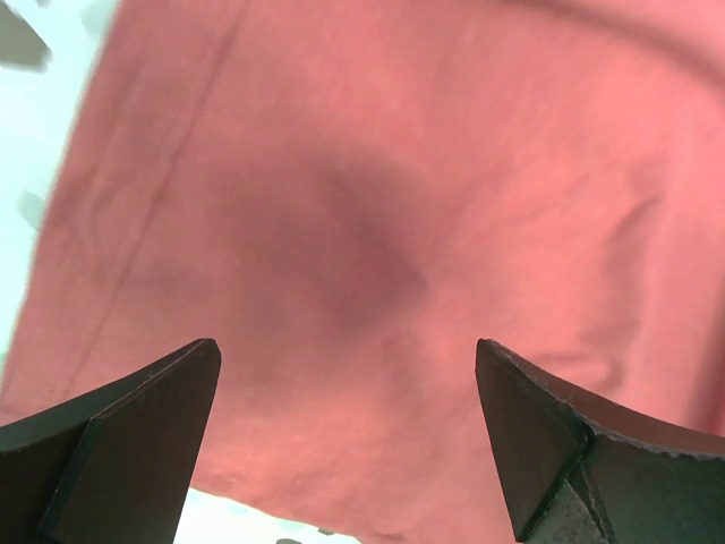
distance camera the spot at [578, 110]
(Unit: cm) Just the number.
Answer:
16.8
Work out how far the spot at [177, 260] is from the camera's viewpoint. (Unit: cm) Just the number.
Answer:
16.9
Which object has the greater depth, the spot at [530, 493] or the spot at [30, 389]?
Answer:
spot at [30, 389]
